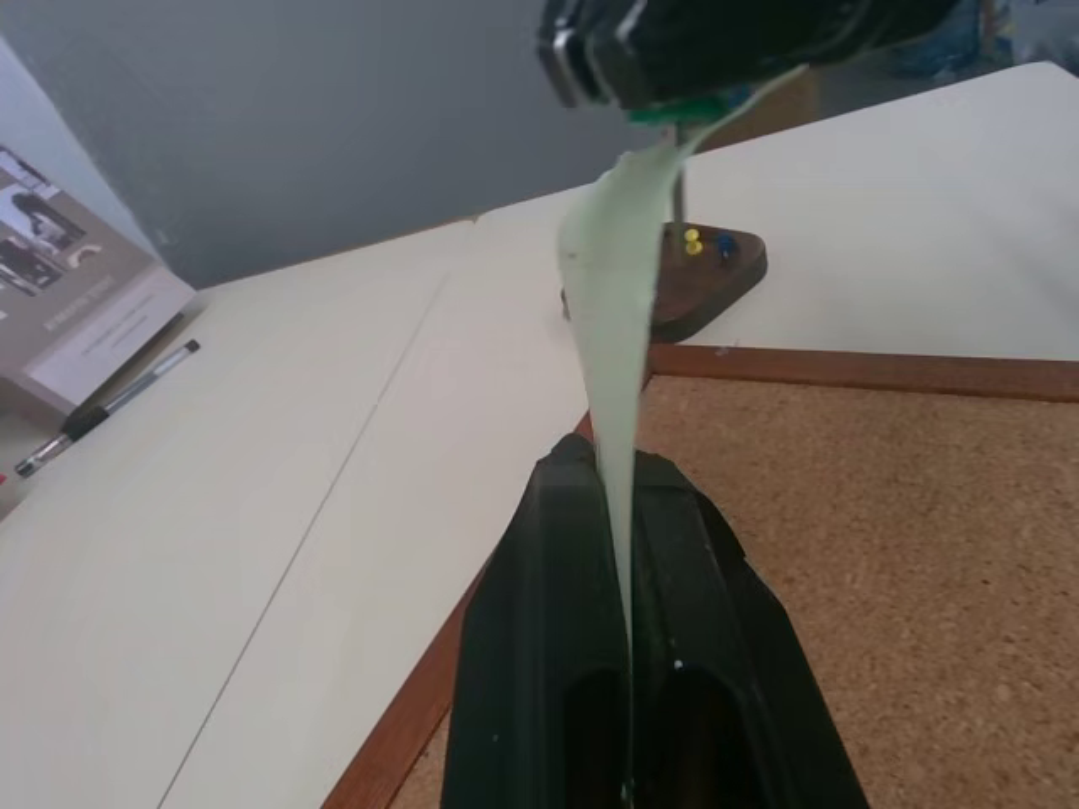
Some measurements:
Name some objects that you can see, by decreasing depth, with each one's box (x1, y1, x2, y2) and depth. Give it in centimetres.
1. gray printed booklet: [0, 145, 194, 428], 60.8 cm
2. black pen: [15, 340, 201, 479], 55.3 cm
3. blue push pin: [718, 233, 738, 258], 34.0 cm
4. dark wooden base: [651, 222, 767, 344], 31.9 cm
5. cork board: [325, 346, 1079, 809], 18.4 cm

